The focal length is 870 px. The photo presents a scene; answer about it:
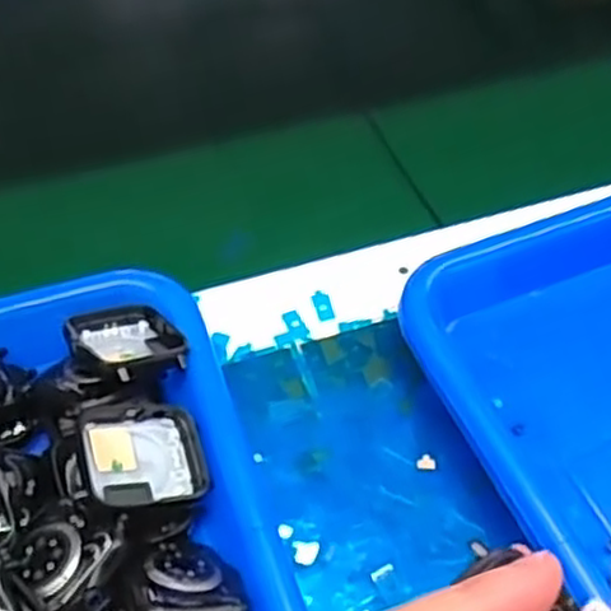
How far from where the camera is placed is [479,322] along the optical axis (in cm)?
36.0

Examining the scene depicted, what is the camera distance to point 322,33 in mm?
1947

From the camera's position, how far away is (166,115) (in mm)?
2024

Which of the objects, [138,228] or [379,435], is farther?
[138,228]

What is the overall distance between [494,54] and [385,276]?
1.420 m

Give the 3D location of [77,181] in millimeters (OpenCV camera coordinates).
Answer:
(-540, -294, 2056)

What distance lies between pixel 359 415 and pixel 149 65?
1781 millimetres

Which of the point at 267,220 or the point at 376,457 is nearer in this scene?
the point at 376,457

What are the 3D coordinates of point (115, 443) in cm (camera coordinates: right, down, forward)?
(-6.5, 4.7, 30.2)

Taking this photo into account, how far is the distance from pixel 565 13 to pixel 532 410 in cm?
107.4

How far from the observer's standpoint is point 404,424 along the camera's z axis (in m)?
0.345

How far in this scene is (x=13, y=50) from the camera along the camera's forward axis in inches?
74.23

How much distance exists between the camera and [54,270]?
7.000ft

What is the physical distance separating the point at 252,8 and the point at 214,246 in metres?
0.576

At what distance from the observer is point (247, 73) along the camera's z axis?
1.988 metres

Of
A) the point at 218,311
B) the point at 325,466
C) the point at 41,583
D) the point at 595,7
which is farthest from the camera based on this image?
the point at 595,7

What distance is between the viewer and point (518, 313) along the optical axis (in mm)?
369

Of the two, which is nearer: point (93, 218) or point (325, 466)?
point (325, 466)

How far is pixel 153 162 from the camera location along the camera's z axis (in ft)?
6.793

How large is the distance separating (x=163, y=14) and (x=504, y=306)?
177.0 cm

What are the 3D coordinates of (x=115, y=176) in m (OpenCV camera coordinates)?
(-0.453, -0.308, 2.069)

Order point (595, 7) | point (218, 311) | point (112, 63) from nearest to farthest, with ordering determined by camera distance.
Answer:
1. point (218, 311)
2. point (595, 7)
3. point (112, 63)

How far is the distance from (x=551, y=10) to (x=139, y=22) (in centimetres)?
103.3
